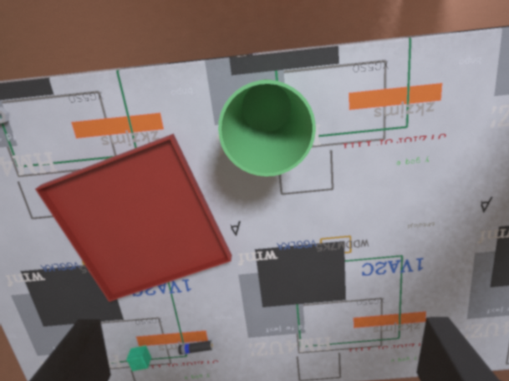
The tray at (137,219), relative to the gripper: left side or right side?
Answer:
Left
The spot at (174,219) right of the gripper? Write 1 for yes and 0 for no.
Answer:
0
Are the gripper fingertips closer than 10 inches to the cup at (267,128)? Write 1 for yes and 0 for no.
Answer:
0
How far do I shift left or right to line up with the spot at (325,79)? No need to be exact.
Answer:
Right by 3 inches
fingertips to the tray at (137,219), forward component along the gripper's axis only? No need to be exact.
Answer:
15 inches
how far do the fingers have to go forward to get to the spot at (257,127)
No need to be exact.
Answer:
15 inches
